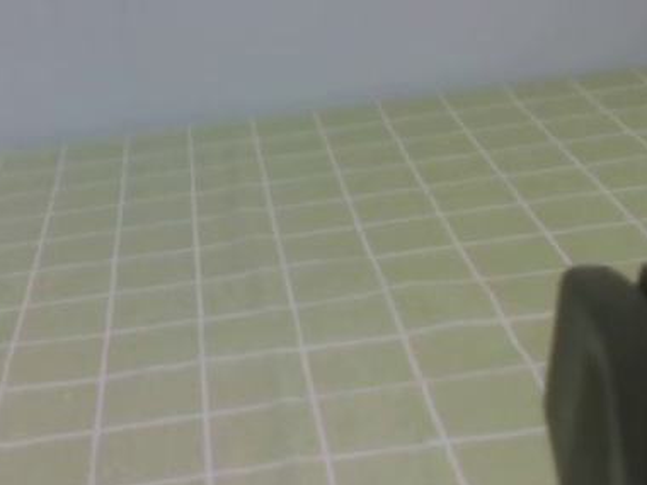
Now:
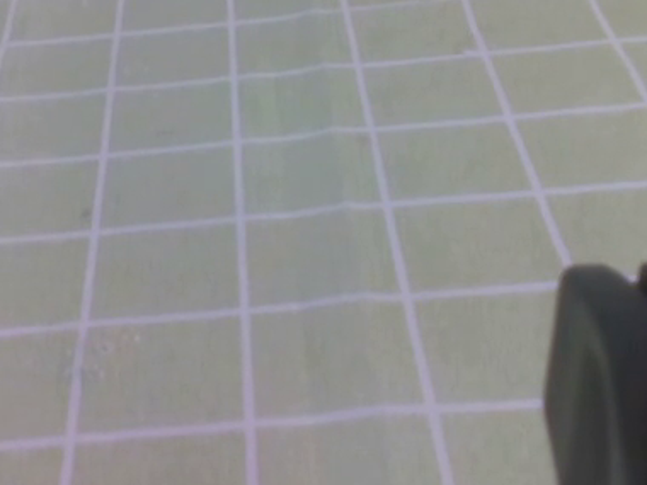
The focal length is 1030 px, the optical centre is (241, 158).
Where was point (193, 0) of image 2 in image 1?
[169, 391]
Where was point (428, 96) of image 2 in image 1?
out of view
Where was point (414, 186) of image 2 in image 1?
out of view
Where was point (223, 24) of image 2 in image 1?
[198, 416]
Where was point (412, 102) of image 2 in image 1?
out of view
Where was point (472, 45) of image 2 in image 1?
[433, 432]
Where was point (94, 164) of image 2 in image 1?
out of view
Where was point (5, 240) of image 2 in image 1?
out of view
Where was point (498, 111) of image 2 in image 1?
out of view
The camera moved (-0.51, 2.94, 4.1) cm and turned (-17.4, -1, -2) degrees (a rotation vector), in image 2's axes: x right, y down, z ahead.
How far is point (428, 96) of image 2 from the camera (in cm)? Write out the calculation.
Same point in image 1: out of view, so can't triangulate
Estimated depth ≈ 41.1 cm
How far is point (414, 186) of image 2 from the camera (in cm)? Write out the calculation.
Same point in image 1: out of view, so can't triangulate
Estimated depth ≈ 36.9 cm
